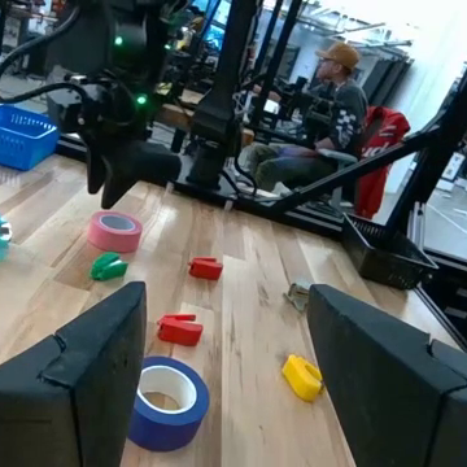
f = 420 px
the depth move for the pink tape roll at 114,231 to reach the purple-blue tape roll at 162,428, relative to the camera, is closer
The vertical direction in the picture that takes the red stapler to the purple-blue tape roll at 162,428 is down.
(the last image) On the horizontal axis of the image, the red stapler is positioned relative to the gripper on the left.
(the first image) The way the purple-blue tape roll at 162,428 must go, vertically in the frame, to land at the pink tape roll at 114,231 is up.
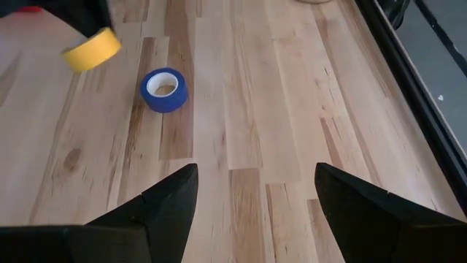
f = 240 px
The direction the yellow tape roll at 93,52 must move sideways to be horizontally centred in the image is right.
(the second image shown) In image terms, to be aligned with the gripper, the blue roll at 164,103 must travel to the right.
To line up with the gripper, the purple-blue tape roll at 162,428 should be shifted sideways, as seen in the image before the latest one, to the right.
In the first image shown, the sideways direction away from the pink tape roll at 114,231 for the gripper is right.
